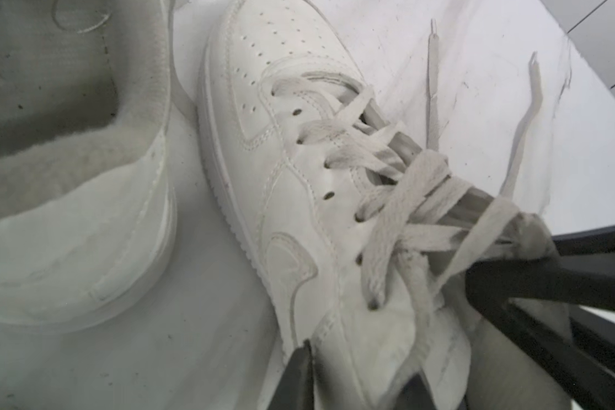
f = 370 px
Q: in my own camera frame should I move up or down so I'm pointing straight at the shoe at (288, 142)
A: up
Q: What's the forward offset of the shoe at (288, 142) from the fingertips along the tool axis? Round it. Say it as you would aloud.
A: seven centimetres
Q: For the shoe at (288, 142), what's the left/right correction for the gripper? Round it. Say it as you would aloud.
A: left two centimetres
